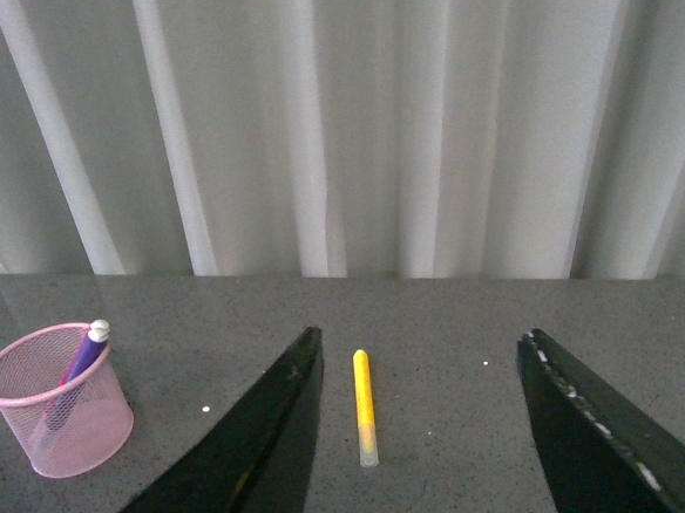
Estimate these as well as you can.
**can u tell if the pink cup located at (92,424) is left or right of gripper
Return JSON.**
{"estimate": "left"}

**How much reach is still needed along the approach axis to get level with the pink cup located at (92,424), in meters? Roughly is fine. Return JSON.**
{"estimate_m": 0.17}

